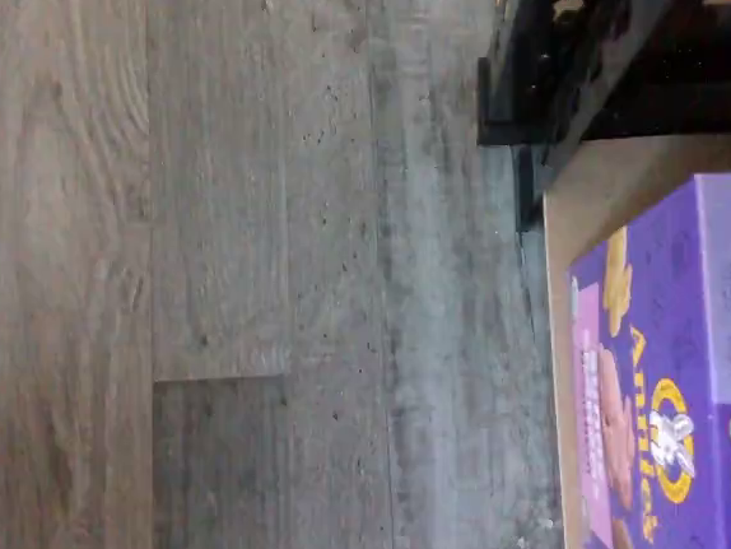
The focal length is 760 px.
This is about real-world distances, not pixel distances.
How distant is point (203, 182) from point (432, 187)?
14.4cm

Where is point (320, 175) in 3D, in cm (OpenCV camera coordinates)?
(-2.8, -6.2, 48.0)

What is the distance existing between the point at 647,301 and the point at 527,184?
0.214 m

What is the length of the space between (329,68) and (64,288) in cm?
21.5

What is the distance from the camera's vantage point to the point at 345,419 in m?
0.458

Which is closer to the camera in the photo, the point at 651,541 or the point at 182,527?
the point at 651,541

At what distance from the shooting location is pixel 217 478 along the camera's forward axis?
457 millimetres

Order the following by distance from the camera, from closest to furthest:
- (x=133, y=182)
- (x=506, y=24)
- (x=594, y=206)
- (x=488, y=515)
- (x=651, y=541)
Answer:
(x=651, y=541) → (x=506, y=24) → (x=594, y=206) → (x=488, y=515) → (x=133, y=182)

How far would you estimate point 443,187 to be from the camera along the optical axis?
1.559 ft

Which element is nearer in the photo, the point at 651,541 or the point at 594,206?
the point at 651,541

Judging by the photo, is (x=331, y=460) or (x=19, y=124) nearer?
(x=331, y=460)

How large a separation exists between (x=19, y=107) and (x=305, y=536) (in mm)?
324

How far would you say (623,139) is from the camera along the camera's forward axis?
0.397 m

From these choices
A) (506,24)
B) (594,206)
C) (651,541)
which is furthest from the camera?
(594,206)

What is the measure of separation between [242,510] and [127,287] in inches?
6.01

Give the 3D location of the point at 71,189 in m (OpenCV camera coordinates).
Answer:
(-0.185, -0.054, 0.489)

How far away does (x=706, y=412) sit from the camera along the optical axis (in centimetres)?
18.9

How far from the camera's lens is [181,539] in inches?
17.83

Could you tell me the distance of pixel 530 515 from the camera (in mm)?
445

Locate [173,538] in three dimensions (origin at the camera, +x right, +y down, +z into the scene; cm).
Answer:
(-11.3, 15.5, 45.3)

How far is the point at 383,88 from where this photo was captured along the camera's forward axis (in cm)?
48.6

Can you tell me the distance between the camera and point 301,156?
483 mm

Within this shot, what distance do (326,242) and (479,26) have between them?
0.168 m
